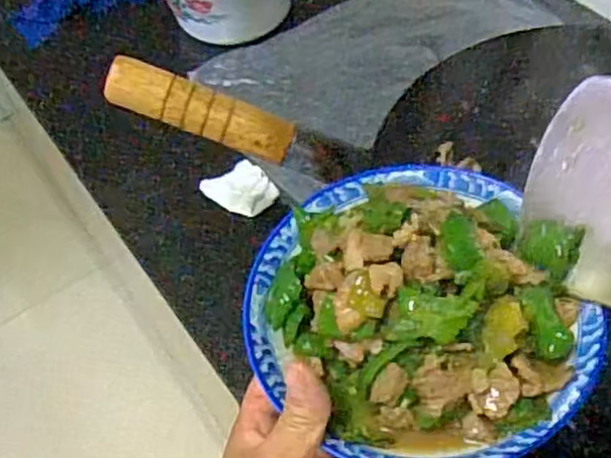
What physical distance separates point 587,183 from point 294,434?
18.2 centimetres

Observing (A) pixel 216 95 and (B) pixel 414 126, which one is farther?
(B) pixel 414 126

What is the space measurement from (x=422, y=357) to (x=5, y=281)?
1.880 m

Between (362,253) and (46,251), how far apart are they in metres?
1.925

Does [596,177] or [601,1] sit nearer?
[596,177]

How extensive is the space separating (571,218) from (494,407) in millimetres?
100

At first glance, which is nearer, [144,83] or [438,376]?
[438,376]

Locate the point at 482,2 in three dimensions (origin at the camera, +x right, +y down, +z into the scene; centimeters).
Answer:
(20.6, -26.2, 84.2)

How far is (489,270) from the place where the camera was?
1.112 feet

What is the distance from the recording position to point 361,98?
2.569 ft

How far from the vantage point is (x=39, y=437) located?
168.9 centimetres

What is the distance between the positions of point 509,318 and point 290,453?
4.65 inches

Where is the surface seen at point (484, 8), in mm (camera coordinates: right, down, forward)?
(207, -254, 838)

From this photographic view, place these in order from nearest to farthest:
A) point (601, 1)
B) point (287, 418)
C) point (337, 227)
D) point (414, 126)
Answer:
point (287, 418), point (337, 227), point (414, 126), point (601, 1)

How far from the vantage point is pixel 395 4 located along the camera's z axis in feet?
2.836

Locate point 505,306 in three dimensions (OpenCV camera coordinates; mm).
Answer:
(95, 37, 339)

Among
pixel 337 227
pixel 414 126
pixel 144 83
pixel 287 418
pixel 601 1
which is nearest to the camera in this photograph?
pixel 287 418

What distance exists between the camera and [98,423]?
1753 mm

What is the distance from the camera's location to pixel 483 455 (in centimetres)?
31.9

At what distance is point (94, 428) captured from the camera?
69.28 inches

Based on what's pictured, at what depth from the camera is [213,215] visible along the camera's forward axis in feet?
2.300

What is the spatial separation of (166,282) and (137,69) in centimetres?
26.5

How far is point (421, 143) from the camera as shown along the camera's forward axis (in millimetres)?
563
